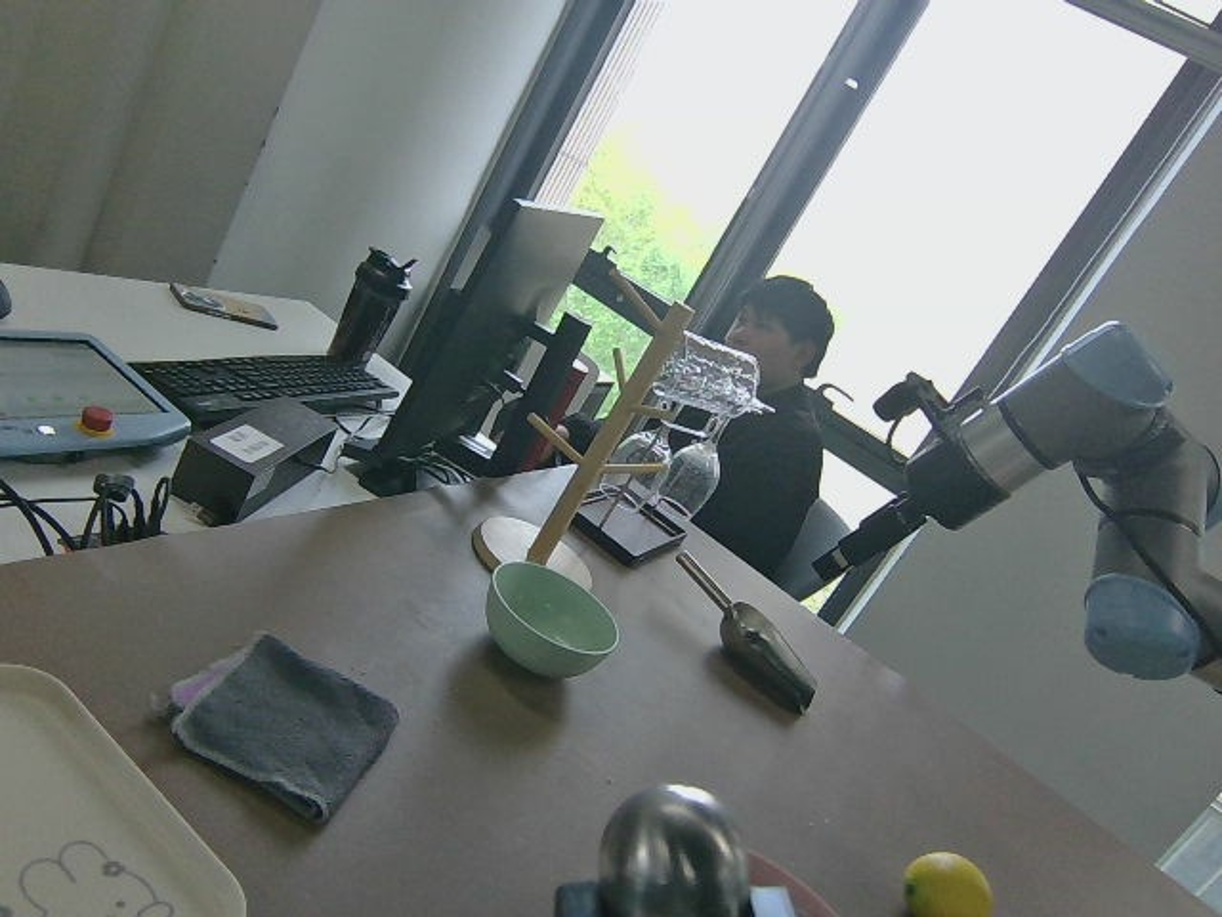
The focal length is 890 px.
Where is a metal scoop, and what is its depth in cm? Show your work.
Location: (753, 640)
Opposite edges: (724, 646), (762, 613)
Size in pixels = √((762 − 724)² + (646 − 613)²) = 50 px
Real size ≈ 6.5 cm
Distance from the camera = focal length × real size / size in pixels = 890 × 6.5 / 50 = 115.7 cm
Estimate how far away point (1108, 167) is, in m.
2.405
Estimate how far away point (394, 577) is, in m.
0.839
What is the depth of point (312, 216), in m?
2.392
